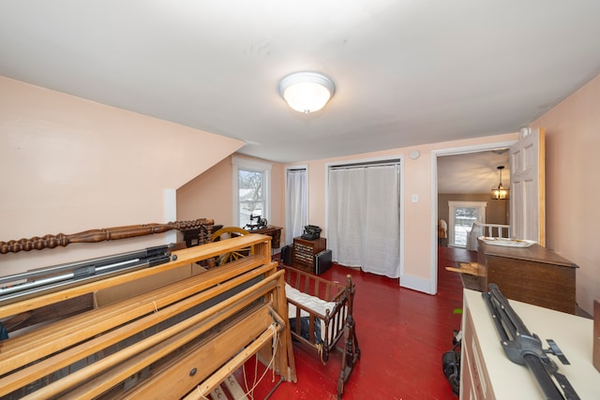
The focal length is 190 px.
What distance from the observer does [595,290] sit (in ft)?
3.70

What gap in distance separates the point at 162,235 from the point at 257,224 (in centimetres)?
171

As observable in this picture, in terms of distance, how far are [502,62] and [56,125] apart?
2.76 m

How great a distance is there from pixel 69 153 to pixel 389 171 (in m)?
3.52

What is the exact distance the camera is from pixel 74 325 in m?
0.66

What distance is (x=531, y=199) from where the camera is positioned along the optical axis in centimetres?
159

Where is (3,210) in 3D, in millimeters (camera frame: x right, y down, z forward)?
(-1803, 63, 1168)

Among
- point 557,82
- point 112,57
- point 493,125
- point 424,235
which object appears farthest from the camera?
point 424,235

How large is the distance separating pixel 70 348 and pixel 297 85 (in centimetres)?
149

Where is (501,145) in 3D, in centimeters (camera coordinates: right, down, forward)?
(232, -63, 222)

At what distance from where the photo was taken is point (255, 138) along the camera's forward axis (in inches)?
91.1

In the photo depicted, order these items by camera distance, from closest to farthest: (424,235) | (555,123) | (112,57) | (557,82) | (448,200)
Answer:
(112,57) < (557,82) < (555,123) < (424,235) < (448,200)

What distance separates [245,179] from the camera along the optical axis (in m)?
3.52

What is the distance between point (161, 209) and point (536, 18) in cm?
259

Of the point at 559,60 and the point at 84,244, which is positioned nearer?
the point at 559,60

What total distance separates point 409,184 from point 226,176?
278 centimetres

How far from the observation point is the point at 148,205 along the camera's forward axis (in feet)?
5.64

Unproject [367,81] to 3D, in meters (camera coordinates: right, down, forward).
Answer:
(0.42, -0.73, 1.20)

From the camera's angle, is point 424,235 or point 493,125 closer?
point 493,125

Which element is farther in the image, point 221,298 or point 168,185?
point 168,185

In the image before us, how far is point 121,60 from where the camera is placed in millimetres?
1009

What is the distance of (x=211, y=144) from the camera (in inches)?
83.8

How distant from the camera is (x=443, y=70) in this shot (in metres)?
1.09
